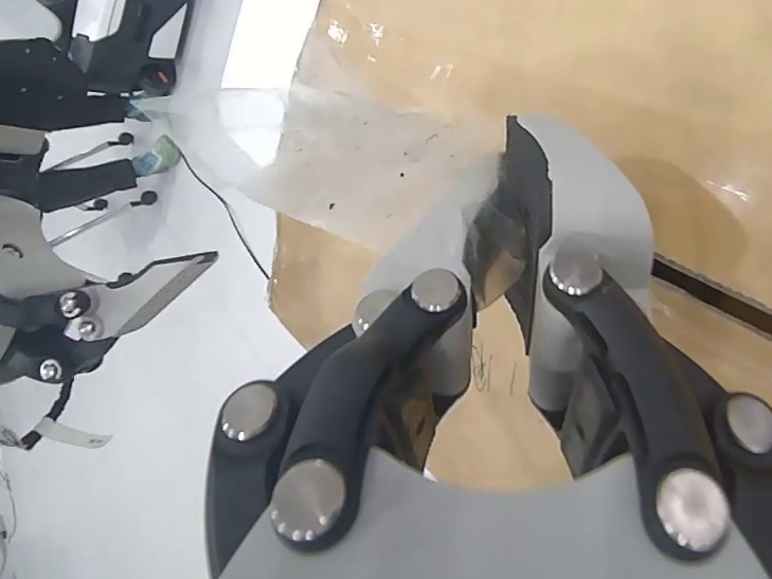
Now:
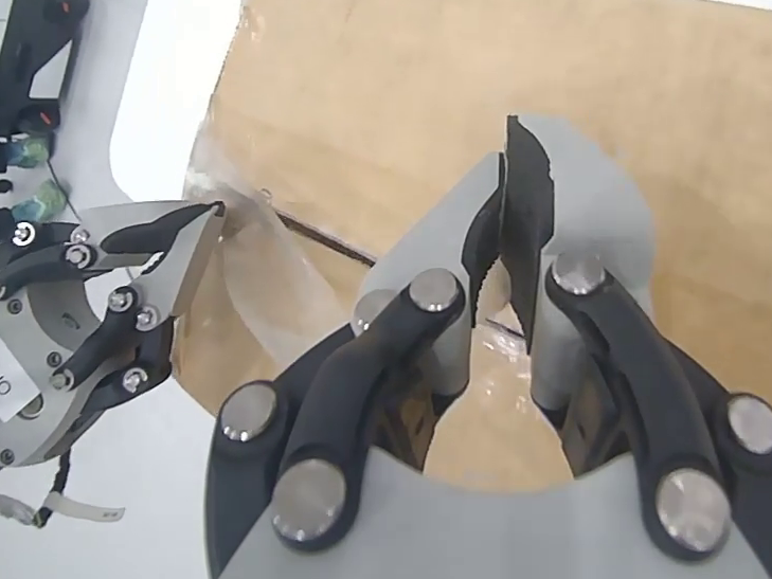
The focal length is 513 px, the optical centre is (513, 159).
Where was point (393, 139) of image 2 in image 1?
[543, 35]
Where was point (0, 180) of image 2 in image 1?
[122, 133]
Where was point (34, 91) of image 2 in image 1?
[153, 51]
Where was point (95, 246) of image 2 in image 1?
moved
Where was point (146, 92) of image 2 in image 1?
[252, 36]
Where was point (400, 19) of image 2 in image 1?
out of view
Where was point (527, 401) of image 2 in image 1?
hidden
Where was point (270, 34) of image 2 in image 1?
out of view
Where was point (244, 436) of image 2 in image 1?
on the gripper
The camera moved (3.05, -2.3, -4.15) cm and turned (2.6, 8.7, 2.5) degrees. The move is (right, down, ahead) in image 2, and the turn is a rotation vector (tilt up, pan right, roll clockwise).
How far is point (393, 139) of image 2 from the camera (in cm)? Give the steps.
In image 1: (543, 35)
Lens distortion: small
Without the rotation = (543, 35) rotated by (-2.6, -8.7, -2.5) degrees = (460, 60)
Shift in y = 60 - 139 = -79 px
Pixels from centre = 60 - 159 = -99 px
Depth = (focal length × move down - pixels from centre × move ahead) / shift = (513 × (-2.3) - (-99) × (-4.15)) / (-79) = (-1179.9 - 410.85) / (-79) = -1590.75 / (-79) = 20.1 cm
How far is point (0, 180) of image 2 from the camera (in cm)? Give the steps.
In image 1: (122, 133)
Lens distortion: too large to triangulate
Depth ≈ 185.6 cm
